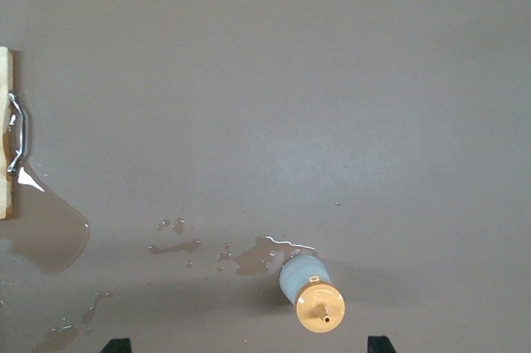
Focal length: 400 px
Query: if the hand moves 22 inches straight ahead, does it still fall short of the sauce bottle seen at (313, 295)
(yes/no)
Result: No
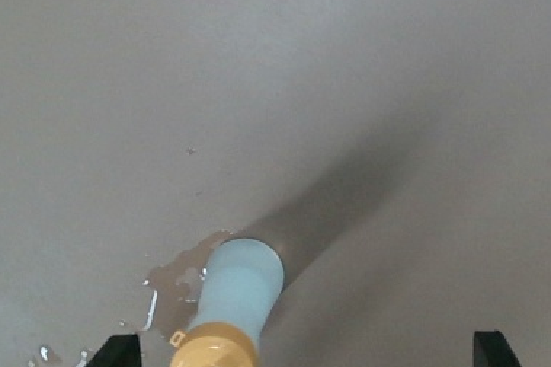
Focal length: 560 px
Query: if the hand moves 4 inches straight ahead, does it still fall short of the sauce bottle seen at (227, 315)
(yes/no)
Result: Yes
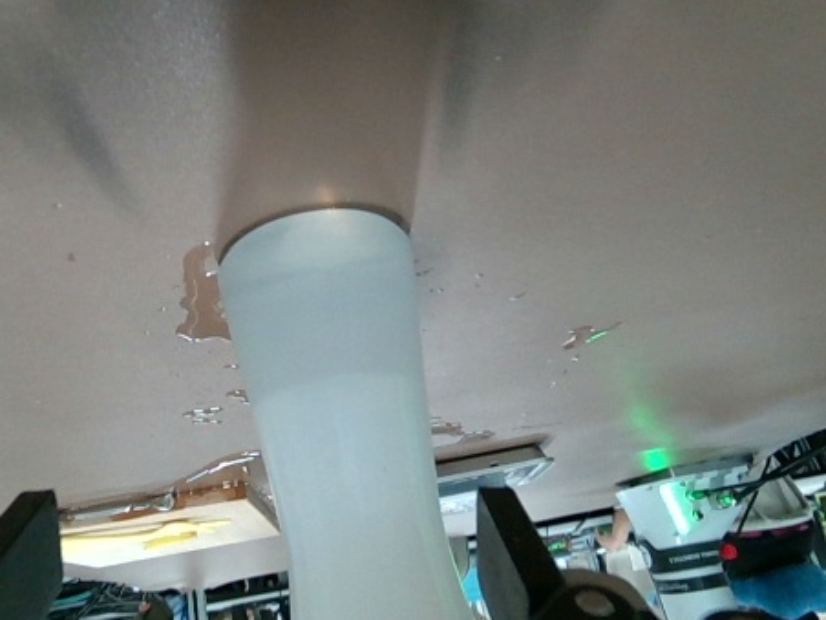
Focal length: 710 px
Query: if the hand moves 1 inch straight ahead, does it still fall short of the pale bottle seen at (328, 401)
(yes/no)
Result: Yes
